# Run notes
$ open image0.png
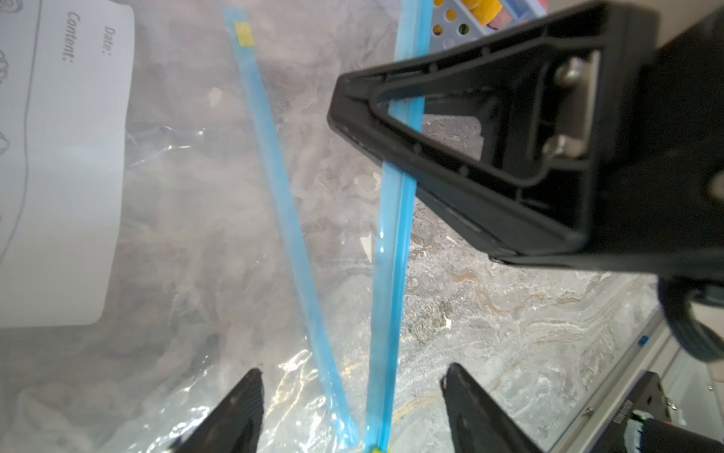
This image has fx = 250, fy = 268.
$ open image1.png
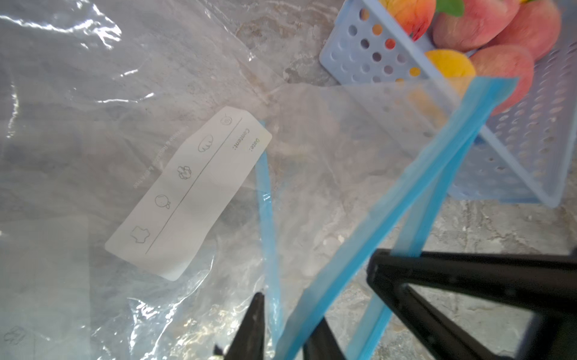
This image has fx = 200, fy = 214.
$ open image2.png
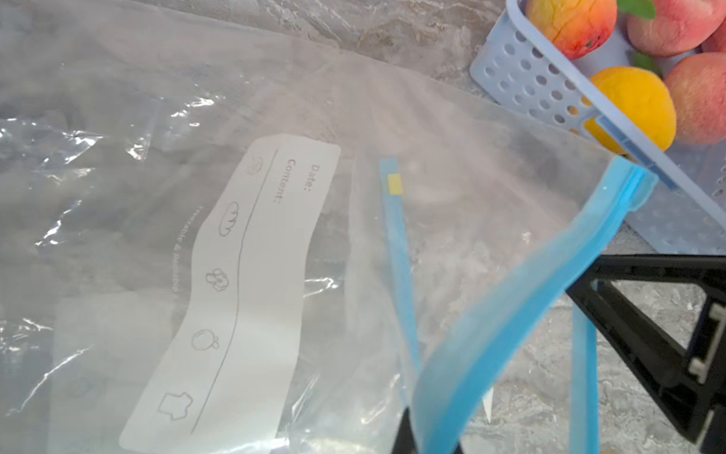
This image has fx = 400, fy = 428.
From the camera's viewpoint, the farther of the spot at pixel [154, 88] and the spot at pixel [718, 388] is the spot at pixel [154, 88].
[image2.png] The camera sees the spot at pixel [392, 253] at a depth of 0.264 m.
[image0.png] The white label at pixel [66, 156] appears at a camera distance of 0.121 m.
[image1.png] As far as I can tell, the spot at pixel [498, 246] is 0.262 m from the camera.
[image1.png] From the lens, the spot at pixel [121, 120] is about 0.161 m away.
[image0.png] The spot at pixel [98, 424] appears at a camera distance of 0.115 m.
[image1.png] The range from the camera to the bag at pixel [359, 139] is 0.223 m.
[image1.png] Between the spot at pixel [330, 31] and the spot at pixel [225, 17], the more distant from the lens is the spot at pixel [330, 31].
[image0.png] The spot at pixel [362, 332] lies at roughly 0.173 m from the camera.
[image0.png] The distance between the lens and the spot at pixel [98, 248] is 0.122 m.
